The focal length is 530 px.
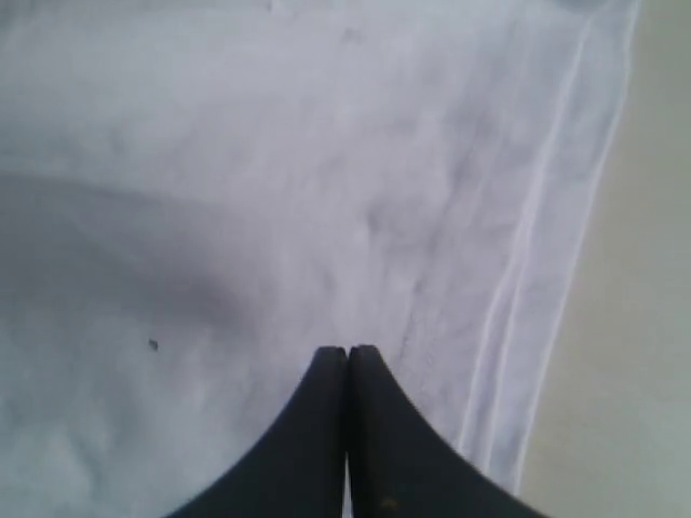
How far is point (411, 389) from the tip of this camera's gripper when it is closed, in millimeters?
24

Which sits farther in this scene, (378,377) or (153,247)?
(153,247)

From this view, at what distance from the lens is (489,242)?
13.6 cm

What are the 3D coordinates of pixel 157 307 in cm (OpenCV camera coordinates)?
(-5.0, 1.9, 14.2)

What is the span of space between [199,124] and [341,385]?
3.25 inches

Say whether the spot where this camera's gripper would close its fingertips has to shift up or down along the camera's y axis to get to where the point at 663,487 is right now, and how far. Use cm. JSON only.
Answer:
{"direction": "down", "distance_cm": 2.8}

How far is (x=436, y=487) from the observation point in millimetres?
66

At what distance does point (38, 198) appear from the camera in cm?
14.5

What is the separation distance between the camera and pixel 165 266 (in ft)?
0.467

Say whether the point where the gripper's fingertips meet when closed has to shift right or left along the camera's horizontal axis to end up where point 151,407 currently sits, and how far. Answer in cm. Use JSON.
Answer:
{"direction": "left", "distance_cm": 5.2}

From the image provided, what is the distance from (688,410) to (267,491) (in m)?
0.116

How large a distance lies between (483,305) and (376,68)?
68mm

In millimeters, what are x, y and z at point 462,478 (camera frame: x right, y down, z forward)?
(15, 31, 69)

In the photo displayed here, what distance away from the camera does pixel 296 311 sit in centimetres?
14.0

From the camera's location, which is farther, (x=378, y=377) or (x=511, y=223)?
(x=511, y=223)

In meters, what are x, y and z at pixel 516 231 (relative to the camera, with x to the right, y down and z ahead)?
(0.044, -0.001, 0.136)

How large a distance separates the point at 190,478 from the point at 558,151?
0.127m

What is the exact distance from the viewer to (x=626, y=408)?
133mm

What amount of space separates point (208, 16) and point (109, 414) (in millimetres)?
109

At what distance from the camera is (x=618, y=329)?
134mm

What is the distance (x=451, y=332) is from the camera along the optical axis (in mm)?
137

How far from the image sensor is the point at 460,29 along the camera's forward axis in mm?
139

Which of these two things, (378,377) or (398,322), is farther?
(398,322)

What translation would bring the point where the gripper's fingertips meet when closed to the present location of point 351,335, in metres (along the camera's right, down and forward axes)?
(0.000, -0.008, 0.019)

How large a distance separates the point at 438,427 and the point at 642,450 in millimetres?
50
